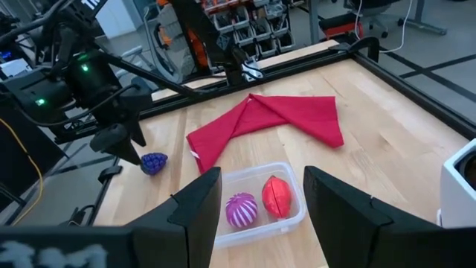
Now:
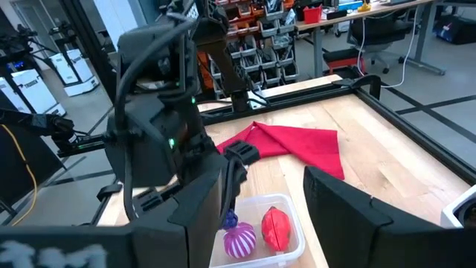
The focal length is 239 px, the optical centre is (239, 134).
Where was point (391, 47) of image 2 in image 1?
[390, 9]
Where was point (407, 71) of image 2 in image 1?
[407, 34]
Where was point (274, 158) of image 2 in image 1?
[273, 129]
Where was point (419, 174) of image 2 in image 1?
[419, 134]
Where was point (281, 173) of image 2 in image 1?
[280, 143]
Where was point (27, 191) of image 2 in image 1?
[33, 181]
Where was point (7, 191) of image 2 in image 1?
[13, 183]
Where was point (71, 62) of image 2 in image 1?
hidden
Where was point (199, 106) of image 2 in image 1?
[194, 83]
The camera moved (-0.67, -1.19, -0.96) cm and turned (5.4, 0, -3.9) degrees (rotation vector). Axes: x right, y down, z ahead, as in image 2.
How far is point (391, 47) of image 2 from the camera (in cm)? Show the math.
Match in image 1: (390, 9)
Lens distortion: small
Corrected for the turn = (390, 9) rotated by (-5.4, 0, 3.9) degrees = (391, 46)
Shift in y = 46 - 47 = -1 px, too small to triangulate
Depth by eye ≈ 352.4 cm
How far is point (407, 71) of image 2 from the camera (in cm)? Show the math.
Match in image 1: (407, 34)
Lens distortion: small
Corrected for the turn = (407, 34) rotated by (-5.4, 0, 3.9) degrees = (407, 71)
Shift in x = 407 - 407 = 0 px, too small to triangulate
Depth by eye ≈ 290.2 cm
